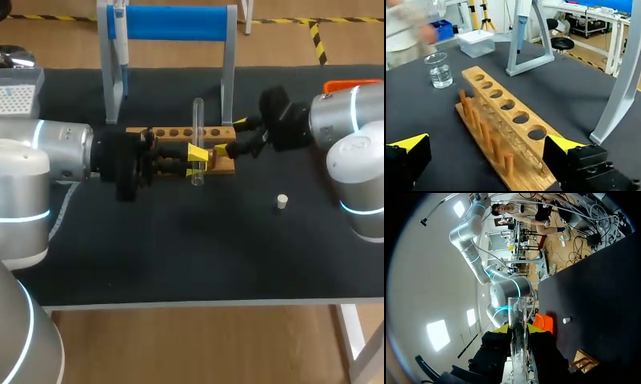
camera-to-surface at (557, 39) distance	71.7 in.
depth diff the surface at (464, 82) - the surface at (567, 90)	2.3 in.
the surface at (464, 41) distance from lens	21.3 in.
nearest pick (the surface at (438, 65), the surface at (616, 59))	The surface at (438, 65).
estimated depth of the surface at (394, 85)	17.1 in.
